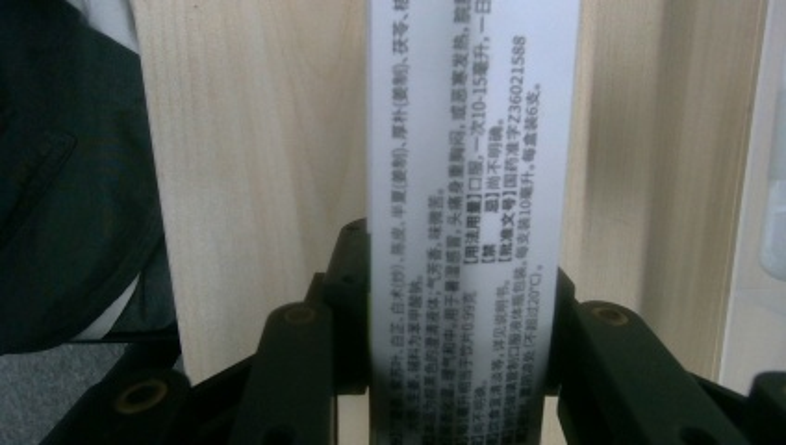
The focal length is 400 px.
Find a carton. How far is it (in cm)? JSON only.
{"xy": [464, 139], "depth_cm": 5.9}
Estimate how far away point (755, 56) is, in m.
0.140
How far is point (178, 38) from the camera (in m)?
0.135
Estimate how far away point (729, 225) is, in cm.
15.5
